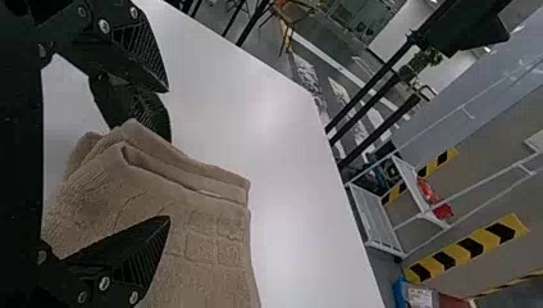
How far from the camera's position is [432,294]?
1.734 metres

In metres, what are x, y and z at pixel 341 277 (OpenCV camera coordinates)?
(0.090, 0.171, 0.380)

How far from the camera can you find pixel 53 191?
9.82 inches

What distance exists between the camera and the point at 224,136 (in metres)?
0.445

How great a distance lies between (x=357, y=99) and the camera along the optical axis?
207.2 centimetres

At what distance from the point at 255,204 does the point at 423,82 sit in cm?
1108.1

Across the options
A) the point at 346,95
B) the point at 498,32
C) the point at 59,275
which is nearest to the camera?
the point at 59,275

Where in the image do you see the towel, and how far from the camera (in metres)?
[205, 256], 0.252 metres

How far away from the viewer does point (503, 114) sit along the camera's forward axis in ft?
6.139

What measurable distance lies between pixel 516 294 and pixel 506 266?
195.8 centimetres

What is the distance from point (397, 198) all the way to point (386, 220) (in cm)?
21.9

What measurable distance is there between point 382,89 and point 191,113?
2.155 metres

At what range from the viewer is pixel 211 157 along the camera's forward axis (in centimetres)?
39.7

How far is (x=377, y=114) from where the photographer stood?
16.060 feet

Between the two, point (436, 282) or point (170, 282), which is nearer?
point (170, 282)

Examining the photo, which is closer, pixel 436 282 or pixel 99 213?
pixel 99 213

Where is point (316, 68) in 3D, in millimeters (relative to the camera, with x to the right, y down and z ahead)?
(670, -1365, 4515)

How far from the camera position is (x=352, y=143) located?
315.2cm
